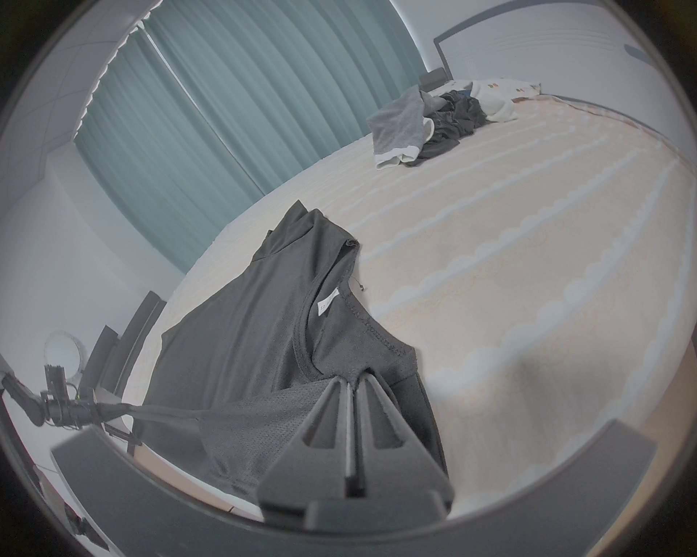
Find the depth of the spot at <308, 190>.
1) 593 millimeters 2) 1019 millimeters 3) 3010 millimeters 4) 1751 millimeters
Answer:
1) 593 millimeters
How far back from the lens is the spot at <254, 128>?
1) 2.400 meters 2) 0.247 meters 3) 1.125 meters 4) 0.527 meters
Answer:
3) 1.125 meters
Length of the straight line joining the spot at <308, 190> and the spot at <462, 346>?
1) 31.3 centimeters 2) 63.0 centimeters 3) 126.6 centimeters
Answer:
2) 63.0 centimeters
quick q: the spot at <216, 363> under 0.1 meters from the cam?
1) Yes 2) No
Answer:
2) No
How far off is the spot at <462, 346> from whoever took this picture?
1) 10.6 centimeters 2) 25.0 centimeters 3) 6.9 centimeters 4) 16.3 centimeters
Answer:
1) 10.6 centimeters
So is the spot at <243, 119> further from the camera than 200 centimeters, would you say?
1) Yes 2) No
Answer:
2) No
